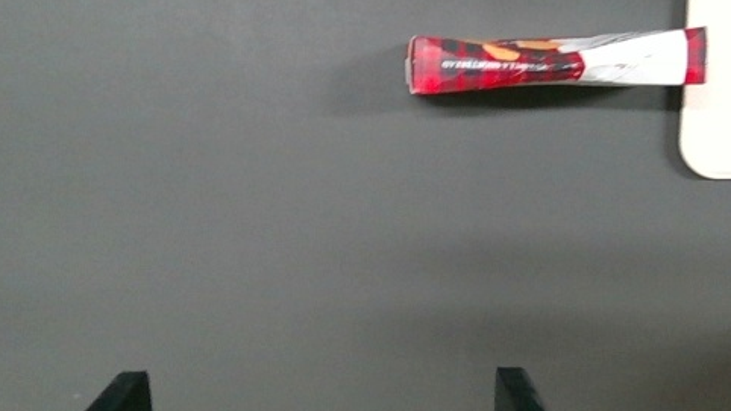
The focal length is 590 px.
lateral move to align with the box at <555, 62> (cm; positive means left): -14.6
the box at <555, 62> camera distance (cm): 40.3
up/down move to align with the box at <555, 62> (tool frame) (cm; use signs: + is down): -9.6
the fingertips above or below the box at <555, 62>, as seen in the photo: below
